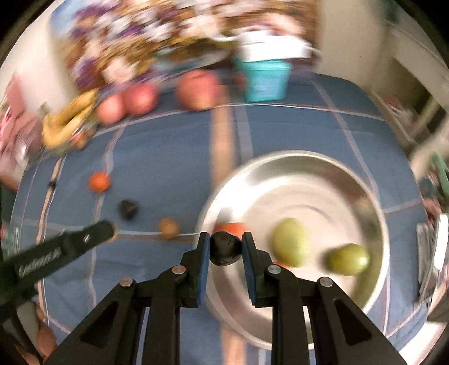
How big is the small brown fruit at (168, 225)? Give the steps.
True size: about 2.6 cm
Opposite edges: (167, 217), (170, 239)
Size in the image = sqrt((170 - 167)^2 + (239 - 217)^2) = 22 px
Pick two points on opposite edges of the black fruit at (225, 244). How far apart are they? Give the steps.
True size: about 2.6 cm
Opposite edges: (225, 231), (225, 266)
Size in the image = 266 - 231 = 35 px
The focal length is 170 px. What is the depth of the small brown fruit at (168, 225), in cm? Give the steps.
Distance = focal length * true size / size in the image = 170 * 2.6 / 22 = 20.1 cm
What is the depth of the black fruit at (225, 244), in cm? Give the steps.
Distance = focal length * true size / size in the image = 170 * 2.6 / 35 = 12.6 cm
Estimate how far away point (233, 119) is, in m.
0.268
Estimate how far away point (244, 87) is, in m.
0.281
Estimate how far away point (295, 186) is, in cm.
21.3
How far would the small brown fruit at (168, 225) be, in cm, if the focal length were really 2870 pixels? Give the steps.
Distance = focal length * true size / size in the image = 2870 * 2.6 / 22 = 339.2 cm
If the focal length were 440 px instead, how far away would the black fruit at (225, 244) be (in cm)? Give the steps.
Distance = focal length * true size / size in the image = 440 * 2.6 / 35 = 32.7 cm
